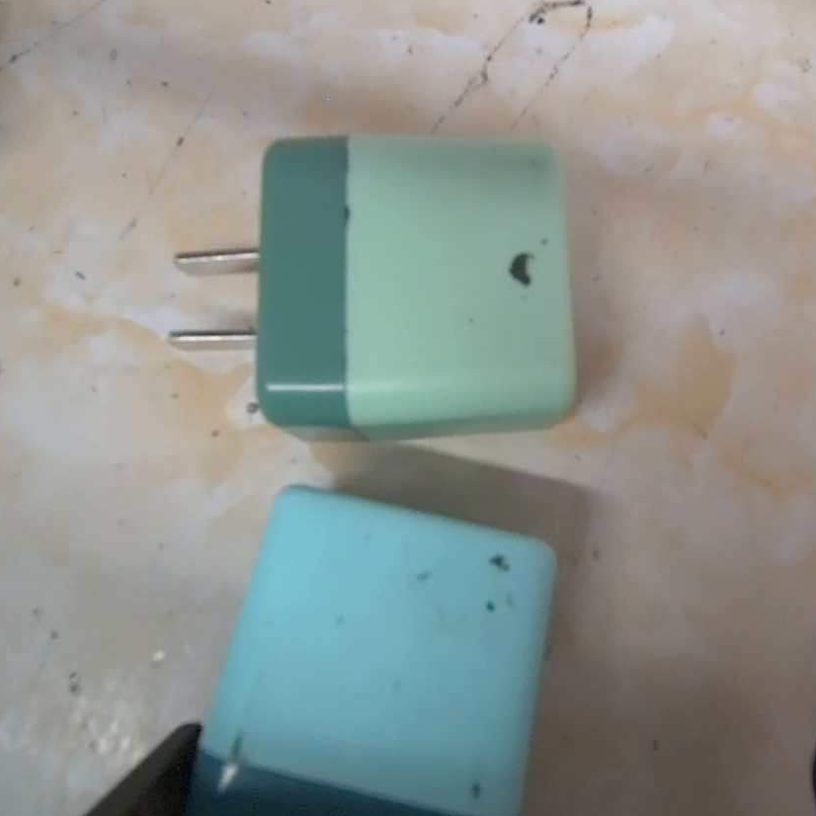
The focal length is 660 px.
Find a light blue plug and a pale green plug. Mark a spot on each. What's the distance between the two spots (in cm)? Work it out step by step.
Light blue plug: pixel (368, 709), depth ≈ 8.1 cm
Pale green plug: pixel (415, 285), depth ≈ 9.3 cm
Gap across the image ≈ 5.0 cm
Depth gap = 9.3 − 8.1 = 1.2 cm
Straight-line distance = √(gap across the image² + depth gap²) = √(5.0² + 1.2²) = 5.1 cm
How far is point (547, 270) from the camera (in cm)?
9.5
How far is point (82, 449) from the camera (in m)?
0.114
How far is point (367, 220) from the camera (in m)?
0.094
